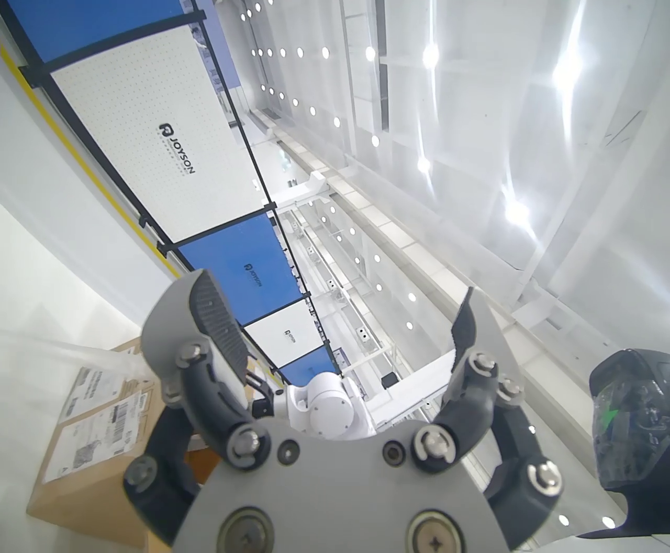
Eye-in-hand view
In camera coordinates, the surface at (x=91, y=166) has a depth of 6 feet.
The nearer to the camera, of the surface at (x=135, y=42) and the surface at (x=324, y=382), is the surface at (x=324, y=382).
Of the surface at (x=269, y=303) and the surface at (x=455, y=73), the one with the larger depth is the surface at (x=455, y=73).
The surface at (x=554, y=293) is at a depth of 14 feet.
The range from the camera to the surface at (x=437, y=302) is 21 feet.
